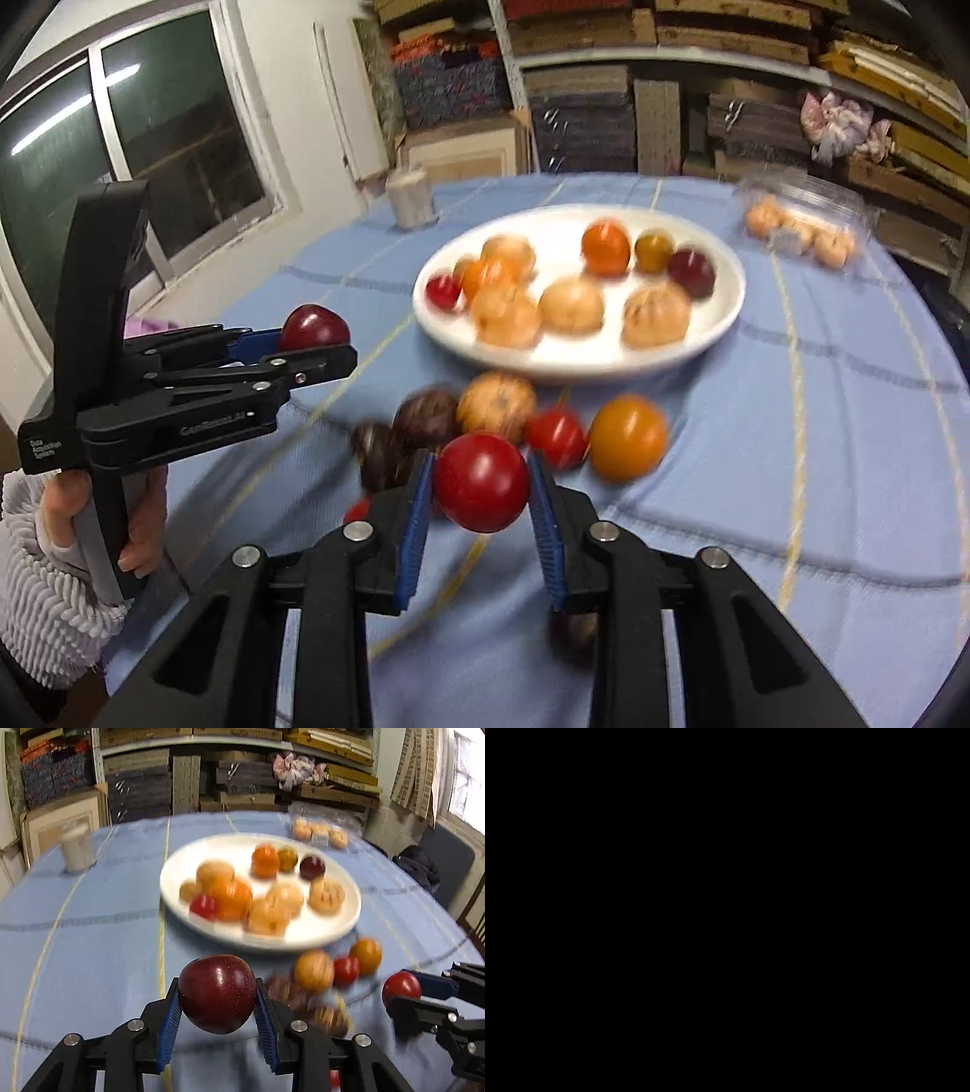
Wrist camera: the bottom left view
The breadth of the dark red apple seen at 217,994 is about 1.5 in.
